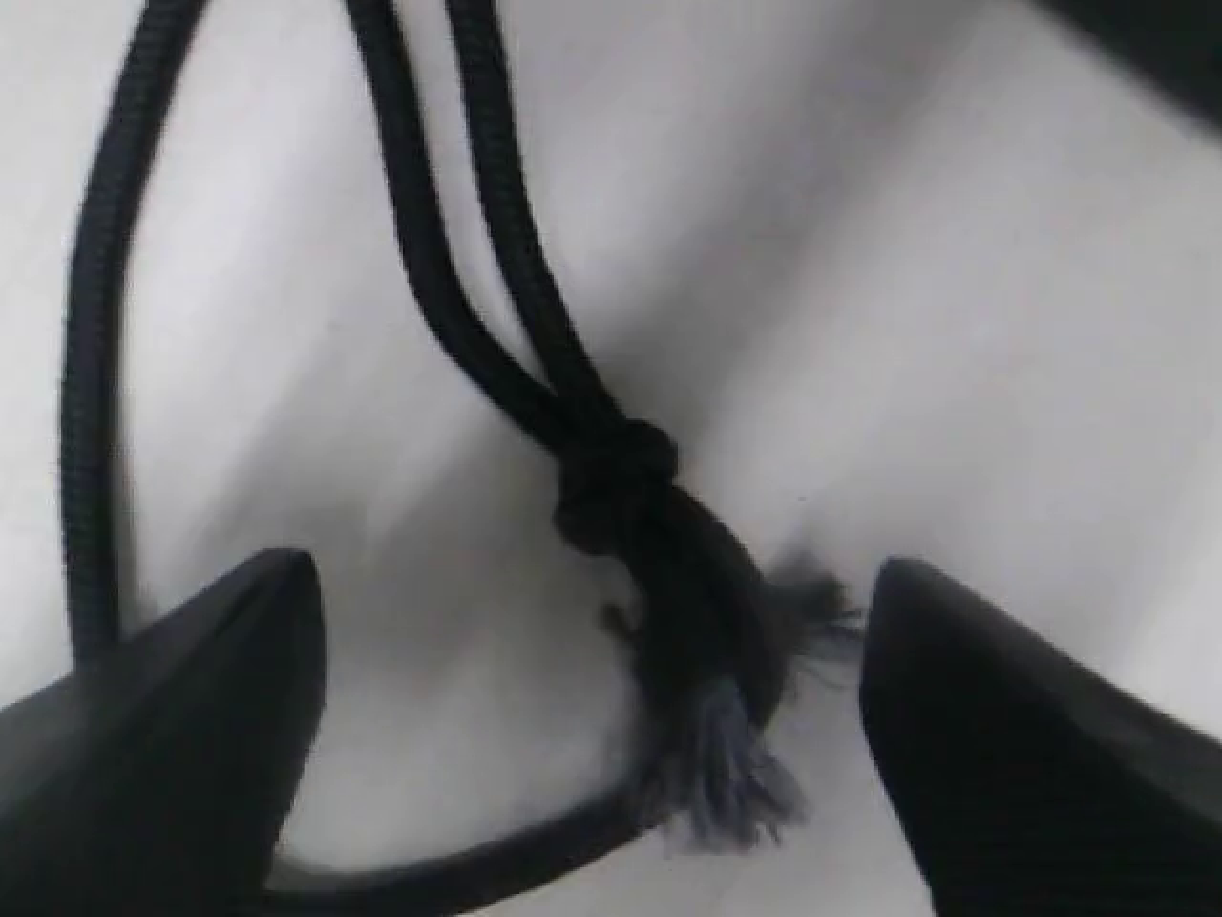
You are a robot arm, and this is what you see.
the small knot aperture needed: 1.5 cm.
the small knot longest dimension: 2.3 cm.
